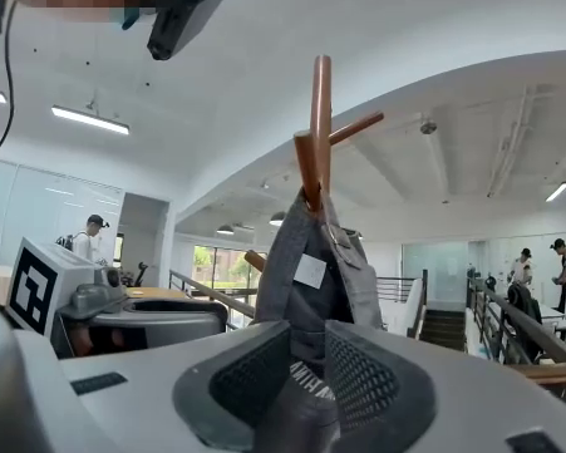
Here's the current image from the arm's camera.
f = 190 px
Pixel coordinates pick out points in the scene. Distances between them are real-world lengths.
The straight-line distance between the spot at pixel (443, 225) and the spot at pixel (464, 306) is 232 cm.
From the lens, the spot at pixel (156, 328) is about 11 cm away.
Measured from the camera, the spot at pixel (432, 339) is 327 cm away.
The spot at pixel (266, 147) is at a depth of 149 cm.
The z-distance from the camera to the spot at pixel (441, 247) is 442 cm.
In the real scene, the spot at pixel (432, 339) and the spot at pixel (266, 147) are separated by 523 cm, point to point.
